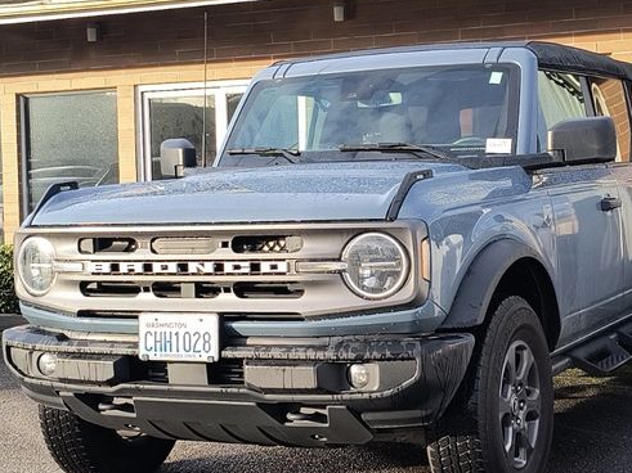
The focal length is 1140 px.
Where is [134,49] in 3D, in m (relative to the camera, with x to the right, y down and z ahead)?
(-2.07, -2.14, 13.12)

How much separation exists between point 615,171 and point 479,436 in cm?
243

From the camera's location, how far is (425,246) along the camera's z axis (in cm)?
391

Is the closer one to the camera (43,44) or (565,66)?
(565,66)

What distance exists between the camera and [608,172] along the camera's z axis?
5.92m

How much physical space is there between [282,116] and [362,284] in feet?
6.57

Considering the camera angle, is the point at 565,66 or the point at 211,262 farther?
the point at 565,66

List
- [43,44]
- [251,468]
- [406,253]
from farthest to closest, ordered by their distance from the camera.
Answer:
[43,44]
[251,468]
[406,253]

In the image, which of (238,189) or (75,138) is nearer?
(238,189)

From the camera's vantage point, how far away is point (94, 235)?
4.27m

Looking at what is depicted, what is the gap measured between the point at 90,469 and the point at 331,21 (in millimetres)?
7897

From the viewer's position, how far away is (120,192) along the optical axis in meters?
4.62

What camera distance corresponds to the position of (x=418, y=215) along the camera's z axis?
157 inches

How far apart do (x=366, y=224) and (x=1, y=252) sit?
837cm

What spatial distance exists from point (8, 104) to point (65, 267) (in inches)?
397

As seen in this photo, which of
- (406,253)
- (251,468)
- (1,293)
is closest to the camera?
(406,253)

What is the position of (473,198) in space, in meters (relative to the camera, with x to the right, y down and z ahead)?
(0.61, -0.15, 4.39)

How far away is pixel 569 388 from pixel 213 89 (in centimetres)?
688

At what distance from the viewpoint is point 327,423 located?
13.1ft

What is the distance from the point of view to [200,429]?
13.8ft

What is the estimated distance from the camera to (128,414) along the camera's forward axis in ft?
14.0

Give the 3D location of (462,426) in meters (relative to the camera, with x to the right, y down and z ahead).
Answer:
(0.53, 0.68, 4.10)

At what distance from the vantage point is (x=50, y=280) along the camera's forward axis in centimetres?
443
